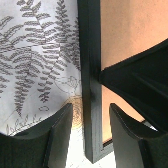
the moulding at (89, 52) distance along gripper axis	29 mm
